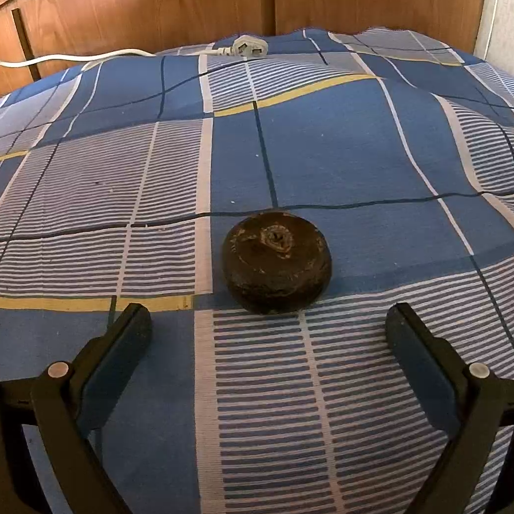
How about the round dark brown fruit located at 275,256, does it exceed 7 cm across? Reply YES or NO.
NO
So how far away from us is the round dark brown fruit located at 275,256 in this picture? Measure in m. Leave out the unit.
0.107
